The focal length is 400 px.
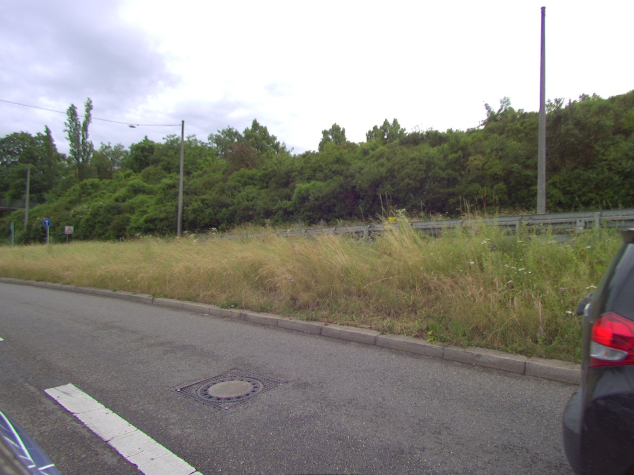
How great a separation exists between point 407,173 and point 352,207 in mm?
4879

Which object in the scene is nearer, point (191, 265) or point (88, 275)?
point (191, 265)

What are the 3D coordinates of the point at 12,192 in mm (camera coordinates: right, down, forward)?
(-54587, -7788, 72434)

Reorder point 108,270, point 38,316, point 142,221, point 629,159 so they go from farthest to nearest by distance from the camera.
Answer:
point 142,221 → point 629,159 → point 108,270 → point 38,316

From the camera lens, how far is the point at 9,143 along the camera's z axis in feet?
265

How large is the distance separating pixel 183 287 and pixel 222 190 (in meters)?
28.7

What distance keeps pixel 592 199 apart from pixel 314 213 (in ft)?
57.9

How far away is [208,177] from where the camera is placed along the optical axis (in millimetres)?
46900

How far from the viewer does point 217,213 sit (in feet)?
115

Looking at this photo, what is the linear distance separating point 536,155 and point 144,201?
40041 millimetres

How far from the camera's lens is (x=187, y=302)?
8.94 m

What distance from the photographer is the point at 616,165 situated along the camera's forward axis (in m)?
18.2

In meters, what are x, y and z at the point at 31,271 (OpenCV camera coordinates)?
(-10.71, 1.26, 15.16)

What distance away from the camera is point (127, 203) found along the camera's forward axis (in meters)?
46.0

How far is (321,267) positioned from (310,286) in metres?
0.43

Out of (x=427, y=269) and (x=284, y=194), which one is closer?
(x=427, y=269)

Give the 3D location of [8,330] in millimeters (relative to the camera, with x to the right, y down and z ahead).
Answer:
(-5291, 1548, 6938)

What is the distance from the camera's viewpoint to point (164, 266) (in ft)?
37.7

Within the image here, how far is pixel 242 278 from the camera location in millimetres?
9314

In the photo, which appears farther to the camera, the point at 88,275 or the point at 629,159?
the point at 629,159

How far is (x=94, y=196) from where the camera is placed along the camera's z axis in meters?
53.6

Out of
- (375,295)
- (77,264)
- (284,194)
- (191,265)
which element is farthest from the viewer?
(284,194)

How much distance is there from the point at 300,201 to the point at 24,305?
72.7 feet
